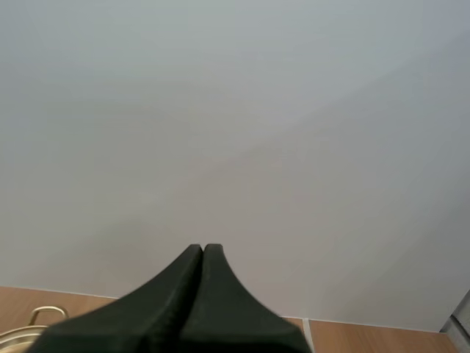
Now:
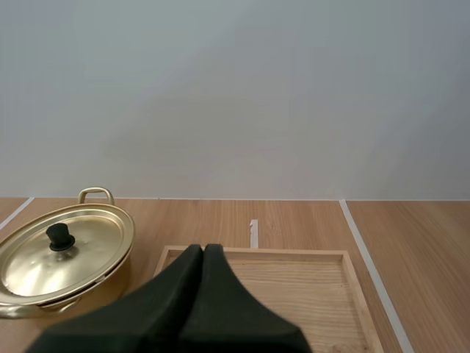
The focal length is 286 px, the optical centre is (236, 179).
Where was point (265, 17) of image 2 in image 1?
[244, 166]
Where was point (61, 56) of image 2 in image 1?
[36, 169]
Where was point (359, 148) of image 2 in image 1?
[325, 278]
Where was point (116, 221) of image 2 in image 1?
out of view
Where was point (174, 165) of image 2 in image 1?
[141, 272]
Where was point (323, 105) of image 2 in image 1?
[294, 241]
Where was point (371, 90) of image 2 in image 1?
[340, 234]
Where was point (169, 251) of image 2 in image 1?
out of view
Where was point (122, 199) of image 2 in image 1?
[82, 295]
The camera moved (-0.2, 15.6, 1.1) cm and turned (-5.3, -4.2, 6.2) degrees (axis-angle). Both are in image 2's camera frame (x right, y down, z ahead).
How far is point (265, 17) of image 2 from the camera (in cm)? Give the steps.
In image 1: (244, 166)
Lens distortion: small
Corrected for the turn = (244, 166) rotated by (5.3, 4.2, -6.2) degrees = (262, 137)
Disparity in y = 137 − 17 = 120 px
Pixels from centre = 137 − 179 = -42 px
Depth = (focal length × move down − pixels from centre × move ahead) / disparity = (286 × 15.6 − (-42) × 1.1) / 120 = (4461.6 − (-46.2)) / 120 = 4507.8 / 120 = 37.6 cm
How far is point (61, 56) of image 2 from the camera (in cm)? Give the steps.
In image 1: (36, 169)
Lens distortion: small
Corrected for the turn = (36, 169) rotated by (5.3, 4.2, -6.2) degrees = (64, 163)
Disparity in y = 163 − 56 = 107 px
Pixels from centre = 163 − 179 = -16 px
Depth = (focal length × move down − pixels from centre × move ahead) / disparity = (286 × 15.6 − (-16) × 1.1) / 107 = (4461.6 − (-17.6)) / 107 = 4479.2 / 107 = 41.9 cm
